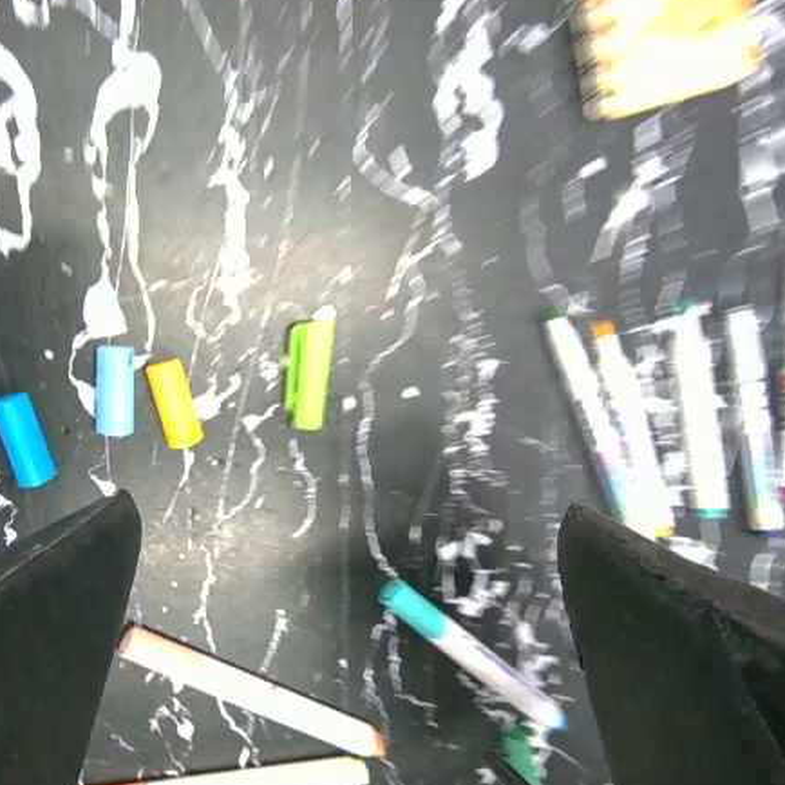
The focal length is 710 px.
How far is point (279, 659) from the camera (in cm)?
29.0
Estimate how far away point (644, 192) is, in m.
0.313
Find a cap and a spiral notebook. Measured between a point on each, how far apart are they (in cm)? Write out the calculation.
Cap: at (22, 435), depth ≈ 23.2 cm
Spiral notebook: at (652, 46), depth ≈ 28.7 cm
Gap in the image plane ≈ 27.9 cm
Depth gap = 28.7 − 23.2 = 5.5 cm
Total distance = √(gap in the image plane² + depth gap²) = √(27.9² + 5.5²) = 28.4 cm
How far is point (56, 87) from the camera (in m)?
0.225
